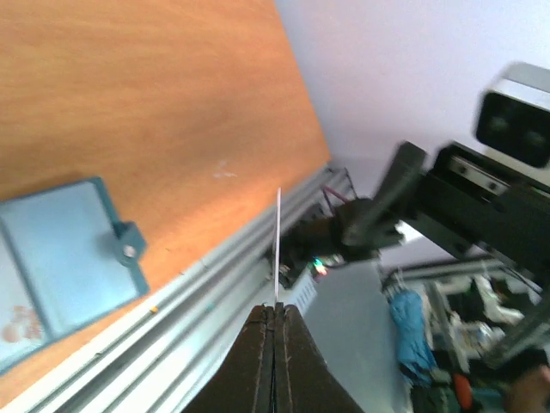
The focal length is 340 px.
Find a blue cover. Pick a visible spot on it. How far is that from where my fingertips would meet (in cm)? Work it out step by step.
Where the fingertips would meet: pixel (274, 323), depth ≈ 9.5 cm
Blue cover: pixel (415, 356), depth ≈ 76.1 cm
Ahead = object depth - fingertip depth = 76.1 - 9.5 = 66.6 cm
Right of the fingertips ≈ 32.6 cm
Down from the fingertips ≈ 31.4 cm
Distance = sqrt(ahead^2 + right^2 + down^2) = sqrt(66.6^2 + 32.6^2 + 31.4^2) = 80.5 cm
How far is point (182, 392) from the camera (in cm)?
30.9
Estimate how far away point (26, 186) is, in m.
0.243
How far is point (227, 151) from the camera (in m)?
0.440
